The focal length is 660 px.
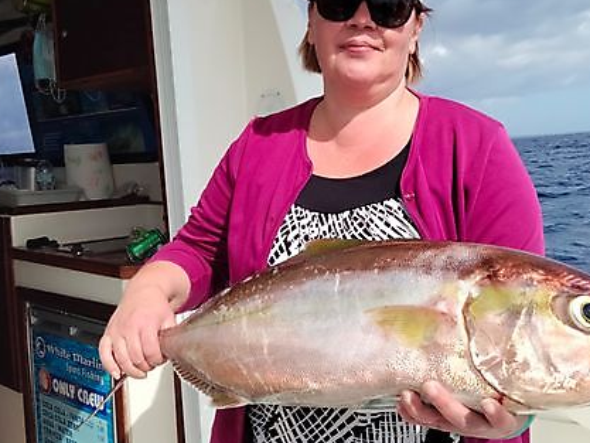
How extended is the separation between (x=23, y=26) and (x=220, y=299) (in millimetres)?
4035

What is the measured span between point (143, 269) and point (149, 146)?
2515mm

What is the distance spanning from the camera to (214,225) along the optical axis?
56.2 inches

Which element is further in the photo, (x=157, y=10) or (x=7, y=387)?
(x=7, y=387)

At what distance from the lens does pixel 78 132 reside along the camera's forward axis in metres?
4.25

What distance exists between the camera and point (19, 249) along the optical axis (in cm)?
321

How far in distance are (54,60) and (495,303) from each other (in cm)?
363

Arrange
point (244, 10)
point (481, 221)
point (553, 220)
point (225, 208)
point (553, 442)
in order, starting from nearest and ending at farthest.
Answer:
point (481, 221) < point (225, 208) < point (553, 442) < point (244, 10) < point (553, 220)

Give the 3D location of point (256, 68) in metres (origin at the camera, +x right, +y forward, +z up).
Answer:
(-0.18, 3.05, 0.71)

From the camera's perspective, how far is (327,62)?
125 cm

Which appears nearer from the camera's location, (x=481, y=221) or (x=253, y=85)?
(x=481, y=221)

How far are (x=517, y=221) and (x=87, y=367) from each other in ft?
7.41

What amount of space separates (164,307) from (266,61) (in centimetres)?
198

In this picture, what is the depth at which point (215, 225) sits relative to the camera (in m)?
1.43

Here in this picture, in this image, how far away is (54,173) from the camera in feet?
14.2

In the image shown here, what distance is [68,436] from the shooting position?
9.93 ft

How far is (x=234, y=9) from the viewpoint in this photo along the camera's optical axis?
9.85ft

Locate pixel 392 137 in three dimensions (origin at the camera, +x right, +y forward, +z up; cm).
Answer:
(19, 125, 16)

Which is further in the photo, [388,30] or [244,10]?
[244,10]

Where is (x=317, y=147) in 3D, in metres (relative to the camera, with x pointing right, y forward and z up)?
(0.05, 1.32, 0.15)

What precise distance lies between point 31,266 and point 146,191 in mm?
828

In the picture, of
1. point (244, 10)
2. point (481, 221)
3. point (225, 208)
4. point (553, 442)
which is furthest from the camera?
point (244, 10)

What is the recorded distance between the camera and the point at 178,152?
2.79 m
